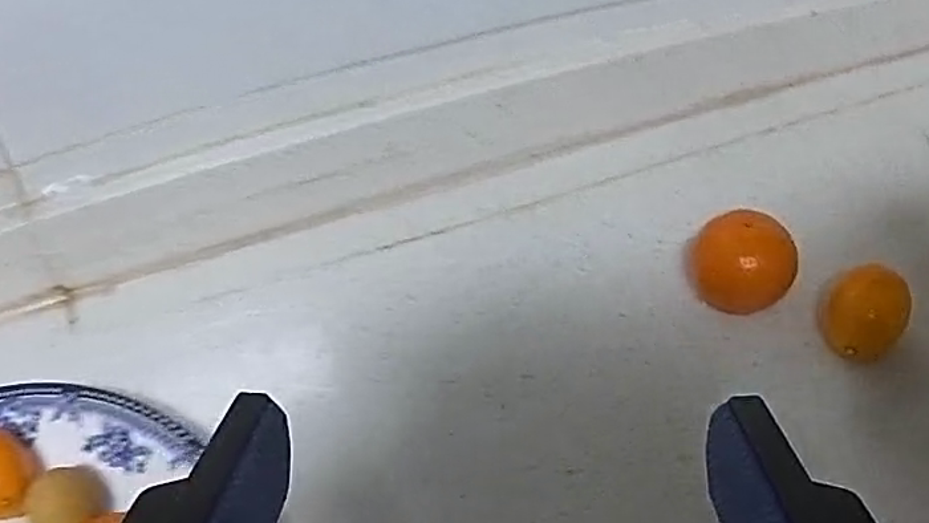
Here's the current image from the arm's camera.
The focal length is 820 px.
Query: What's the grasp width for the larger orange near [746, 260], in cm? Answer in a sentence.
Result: Edge to edge, the larger orange near [746, 260] spans 4.1 cm.
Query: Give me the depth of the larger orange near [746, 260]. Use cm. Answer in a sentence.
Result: The distance between the camera and the larger orange near [746, 260] comes out to 28.4 cm.
